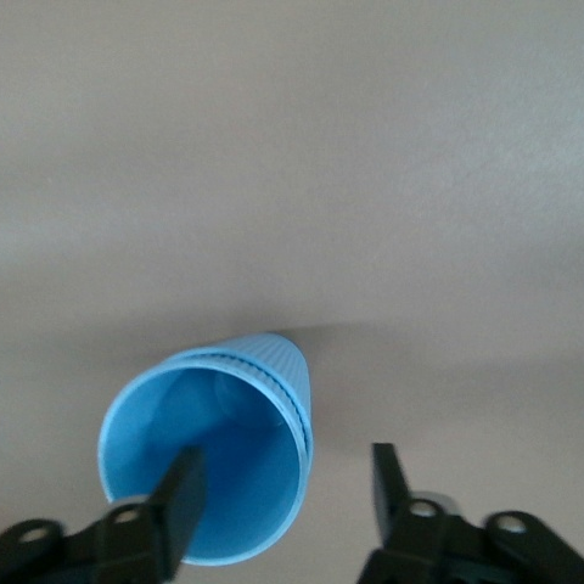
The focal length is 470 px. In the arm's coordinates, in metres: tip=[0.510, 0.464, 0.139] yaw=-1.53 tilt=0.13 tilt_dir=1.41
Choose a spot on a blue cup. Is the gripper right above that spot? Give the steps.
Blue cup: at (232, 398)
Going straight down, the gripper lands at: (294, 446)
Offset right in the image ≈ -0.056 m
Offset up in the image ≈ -0.015 m, ignoring height (the point only appears above the landing spot because of the viewpoint)
Image right, in the arm's axes = (cos(yaw), sin(yaw)) = (cos(-1.53), sin(-1.53)) = (0.041, -0.999)
Image up, in the arm's axes = (-sin(yaw), cos(yaw)) = (0.999, 0.041)
Move = offset right × image right + offset up × image up = -0.056 × (0.041, -0.999) + (-0.015) × (0.999, 0.041) = (-0.017, 0.055) m
Target = tip + move = (0.510, 0.464) + (-0.017, 0.055) = (0.493, 0.519) m
Distance to move = √((-0.017)² + 0.055²) = 0.058 m
Lined up (within 0.02 m)? 0.058 ≥ 0.02, so no
